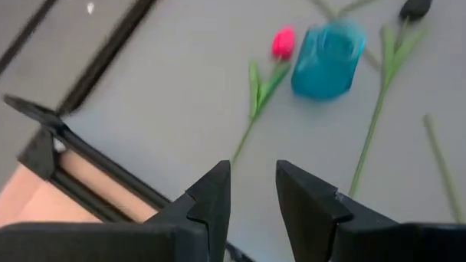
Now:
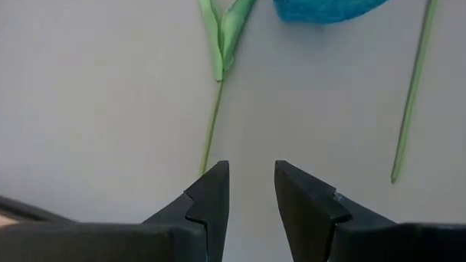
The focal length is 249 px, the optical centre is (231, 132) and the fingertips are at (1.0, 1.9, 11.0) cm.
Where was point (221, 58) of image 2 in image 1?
[256, 105]
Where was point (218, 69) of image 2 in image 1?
[253, 111]
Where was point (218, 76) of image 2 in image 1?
[251, 114]
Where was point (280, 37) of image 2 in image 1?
[292, 106]
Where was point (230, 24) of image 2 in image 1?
[265, 89]
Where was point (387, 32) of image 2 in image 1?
[354, 110]
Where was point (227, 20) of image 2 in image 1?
[264, 85]
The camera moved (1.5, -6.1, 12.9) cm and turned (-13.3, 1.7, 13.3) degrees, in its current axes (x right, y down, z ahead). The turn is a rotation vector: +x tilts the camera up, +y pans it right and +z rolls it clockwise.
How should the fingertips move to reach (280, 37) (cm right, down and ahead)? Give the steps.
In image 1: (292, 106)
Lens distortion: small
Corrected for the turn = (292, 106) rotated by (13.3, -1.7, -13.3) degrees = (273, 32)
Shift in x = 273 − 280 = -7 px, too small to triangulate
Depth by eye ≈ 21.4 cm
Right of the camera = (x − centre x) × depth ÷ focal length = (280 − 231) × 21.4 ÷ 249 = 4.2 cm
Down from the camera = (y − centre y) × depth ÷ focal length = (37 − 132) × 21.4 ÷ 249 = -8.2 cm
From the fingertips = (right, down, depth) − fingertips = (4.2, -8.2, 21.4) − (1.0, 1.9, 11.0) = (3.2, -10.1, 10.4) cm
Between the fingers? no
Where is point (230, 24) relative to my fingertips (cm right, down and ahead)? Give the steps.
In image 1: (265, 89)
Lens distortion: small, but there's too little parallax to triangulate reliably
Depth by eye ≈ 20.2 cm
Right of the camera = (x − centre x) × depth ÷ focal length = (230 − 231) × 20.2 ÷ 249 = -0.1 cm
Down from the camera = (y − centre y) × depth ÷ focal length = (24 − 132) × 20.2 ÷ 249 = -8.8 cm
From the fingertips = (right, down, depth) − fingertips = (-0.1, -8.8, 20.2) − (1.0, 1.9, 11.0) = (-1.1, -10.7, 9.2) cm
Between the fingers? no
